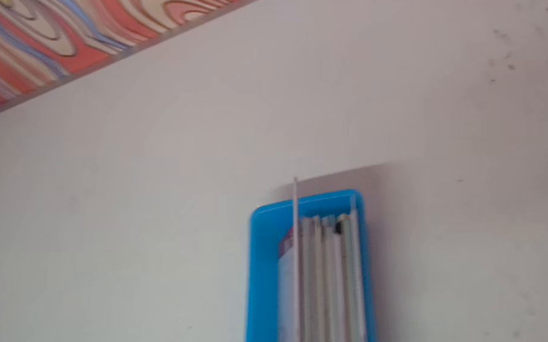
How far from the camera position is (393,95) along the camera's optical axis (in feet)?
1.169

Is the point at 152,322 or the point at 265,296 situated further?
the point at 152,322

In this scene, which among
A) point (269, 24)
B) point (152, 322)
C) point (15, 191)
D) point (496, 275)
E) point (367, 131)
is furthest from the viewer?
point (15, 191)

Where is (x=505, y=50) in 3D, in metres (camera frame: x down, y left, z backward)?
(-0.092, -0.188, -0.320)

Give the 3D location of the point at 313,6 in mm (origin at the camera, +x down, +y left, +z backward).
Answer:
(-173, -44, -450)

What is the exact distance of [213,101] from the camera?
470 mm

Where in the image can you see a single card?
(297,247)

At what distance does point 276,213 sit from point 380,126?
0.117m

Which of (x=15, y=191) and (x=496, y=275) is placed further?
(x=15, y=191)

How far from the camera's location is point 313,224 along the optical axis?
297mm

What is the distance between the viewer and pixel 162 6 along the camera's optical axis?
560 mm

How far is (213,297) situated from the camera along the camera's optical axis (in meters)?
0.367

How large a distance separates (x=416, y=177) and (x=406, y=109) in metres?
0.061

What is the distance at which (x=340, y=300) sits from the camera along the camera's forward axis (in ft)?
0.874

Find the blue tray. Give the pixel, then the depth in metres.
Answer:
(261, 297), 0.305 metres

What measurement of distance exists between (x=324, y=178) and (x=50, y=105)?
510mm

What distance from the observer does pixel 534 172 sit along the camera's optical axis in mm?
276

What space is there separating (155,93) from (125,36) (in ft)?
0.439

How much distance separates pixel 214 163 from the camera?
432mm
